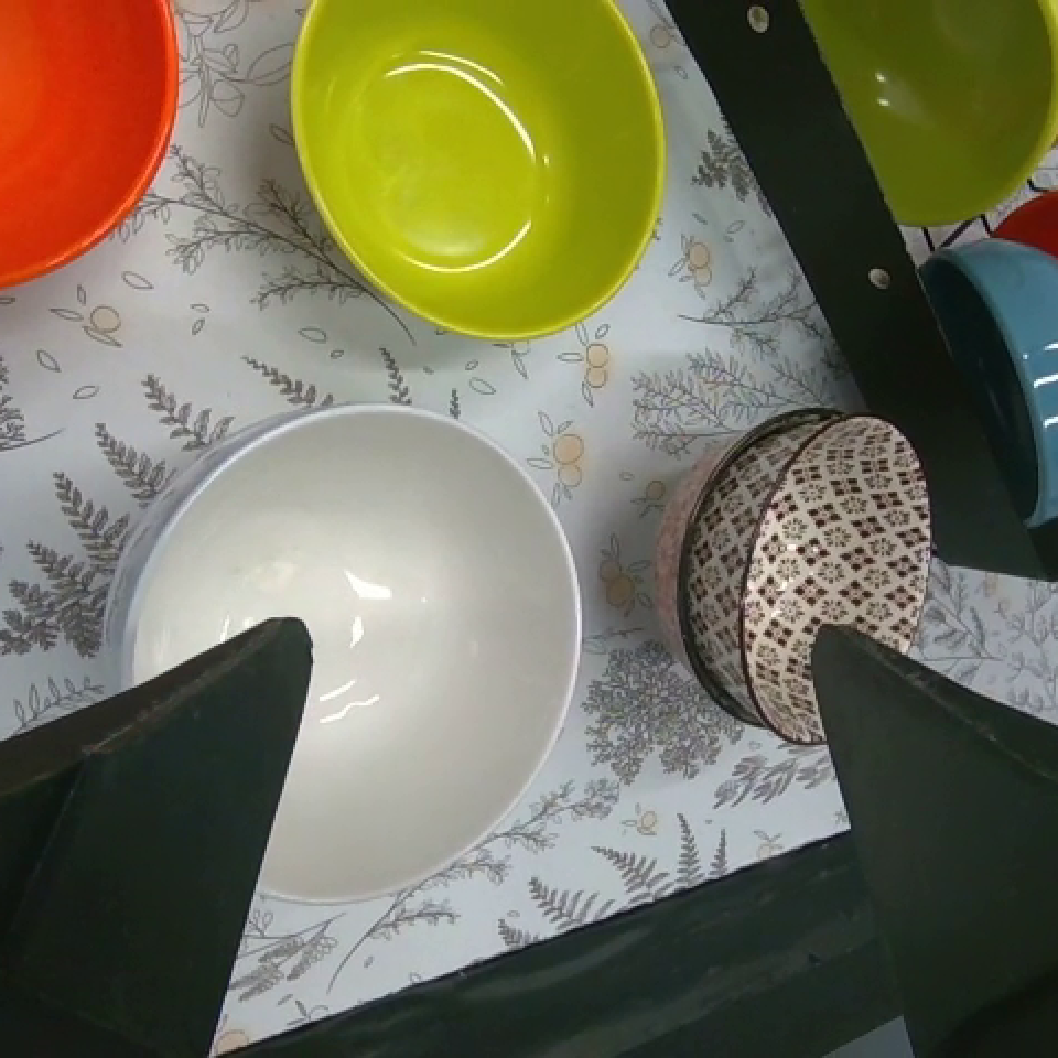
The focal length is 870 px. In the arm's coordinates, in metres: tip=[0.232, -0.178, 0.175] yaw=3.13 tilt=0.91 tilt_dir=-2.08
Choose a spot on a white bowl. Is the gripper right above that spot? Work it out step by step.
White bowl: at (386, 527)
Spot straight below the gripper: (350, 560)
Error right in the picture ≈ 0.009 m
Error up in the picture ≈ 0.009 m
Picture right, in the arm's axes = (cos(yaw), sin(yaw)) = (cos(3.13), sin(3.13)) = (-1.000, 0.012)
Picture up, in the arm's axes = (-sin(yaw), cos(yaw)) = (-0.012, -1.000)
Move = error right · picture right + error up · picture up = 0.009 · (-1.000, 0.012) + 0.009 · (-0.012, -1.000) = (-0.009, -0.009) m
Target = tip + move = (0.232, -0.178) + (-0.009, -0.009) = (0.223, -0.187) m
Length of the move = √((-0.009)² + (-0.009)²) = 0.013 m
Lined up (within 0.02 m)? 0.013 < 0.02, so yes
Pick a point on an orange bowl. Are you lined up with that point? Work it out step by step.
Orange bowl: at (27, 111)
Spot straight below the gripper: (350, 560)
Error right in the picture ≈ -0.075 m
Error up in the picture ≈ 0.114 m
Picture right, in the arm's axes = (cos(yaw), sin(yaw)) = (cos(3.13), sin(3.13)) = (-1.000, 0.012)
Picture up, in the arm's axes = (-sin(yaw), cos(yaw)) = (-0.012, -1.000)
Move = error right · picture right + error up · picture up = -0.075 · (-1.000, 0.012) + 0.114 · (-0.012, -1.000) = (0.074, -0.115) m
Target = tip + move = (0.232, -0.178) + (0.074, -0.115) = (0.306, -0.293) m
Length of the move = √(0.074² + (-0.115)²) = 0.137 m
Lined up (within 0.02 m)? 0.137 ≥ 0.02, so no
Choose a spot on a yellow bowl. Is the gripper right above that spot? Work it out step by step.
Yellow bowl: at (479, 137)
Spot straight below the gripper: (350, 560)
Error right in the picture ≈ 0.050 m
Error up in the picture ≈ 0.133 m
Picture right, in the arm's axes = (cos(yaw), sin(yaw)) = (cos(3.13), sin(3.13)) = (-1.000, 0.012)
Picture up, in the arm's axes = (-sin(yaw), cos(yaw)) = (-0.012, -1.000)
Move = error right · picture right + error up · picture up = 0.050 · (-1.000, 0.012) + 0.133 · (-0.012, -1.000) = (-0.052, -0.132) m
Target = tip + move = (0.232, -0.178) + (-0.052, -0.132) = (0.180, -0.310) m
Length of the move = √((-0.052)² + (-0.132)²) = 0.142 m
Lined up (within 0.02 m)? 0.142 ≥ 0.02, so no
